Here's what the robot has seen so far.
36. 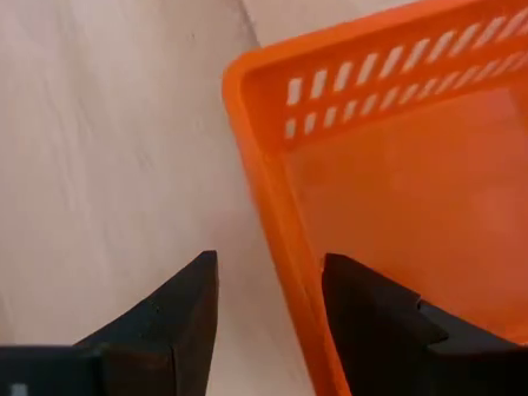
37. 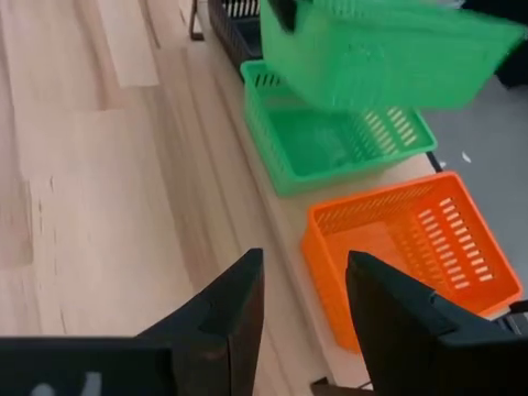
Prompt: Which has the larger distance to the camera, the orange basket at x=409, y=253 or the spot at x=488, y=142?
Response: spot at x=488, y=142

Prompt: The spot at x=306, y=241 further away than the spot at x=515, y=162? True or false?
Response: false

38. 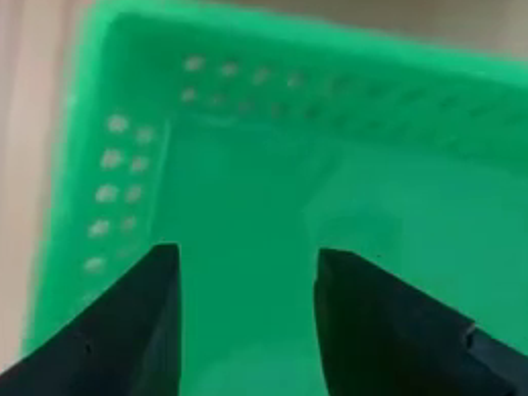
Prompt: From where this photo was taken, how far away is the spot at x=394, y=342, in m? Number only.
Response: 0.079

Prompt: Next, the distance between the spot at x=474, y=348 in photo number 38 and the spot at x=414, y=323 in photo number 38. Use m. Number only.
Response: 0.008

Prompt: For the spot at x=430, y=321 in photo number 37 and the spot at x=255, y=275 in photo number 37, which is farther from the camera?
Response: spot at x=255, y=275 in photo number 37

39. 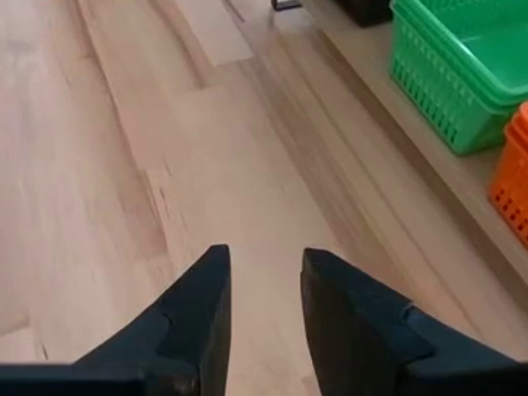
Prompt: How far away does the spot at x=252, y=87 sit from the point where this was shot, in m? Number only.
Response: 0.411

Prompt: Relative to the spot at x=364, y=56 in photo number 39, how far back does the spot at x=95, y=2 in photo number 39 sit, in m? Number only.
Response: 0.080

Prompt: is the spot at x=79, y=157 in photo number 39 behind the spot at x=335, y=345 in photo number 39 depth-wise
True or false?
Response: true

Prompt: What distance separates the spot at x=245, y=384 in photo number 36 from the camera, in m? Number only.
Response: 0.138

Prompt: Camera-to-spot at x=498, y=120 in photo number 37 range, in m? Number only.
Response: 1.976

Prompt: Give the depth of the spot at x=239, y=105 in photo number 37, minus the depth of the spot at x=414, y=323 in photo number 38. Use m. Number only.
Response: 0.263

